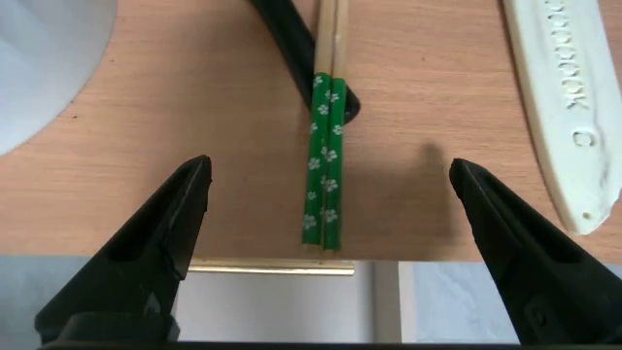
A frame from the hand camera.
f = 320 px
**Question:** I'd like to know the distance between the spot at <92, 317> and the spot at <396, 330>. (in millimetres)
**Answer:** I'd say 413mm.

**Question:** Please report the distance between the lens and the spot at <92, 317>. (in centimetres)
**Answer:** Roughly 5.7cm from the viewpoint.

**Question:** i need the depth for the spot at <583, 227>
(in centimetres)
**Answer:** The depth is 14.2cm.

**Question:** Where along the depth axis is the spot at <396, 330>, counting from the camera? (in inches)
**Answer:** Estimated at 15.8in.

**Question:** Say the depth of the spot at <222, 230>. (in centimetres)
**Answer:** 14.0cm from the camera.

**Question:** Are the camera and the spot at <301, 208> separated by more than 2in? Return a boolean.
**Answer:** true

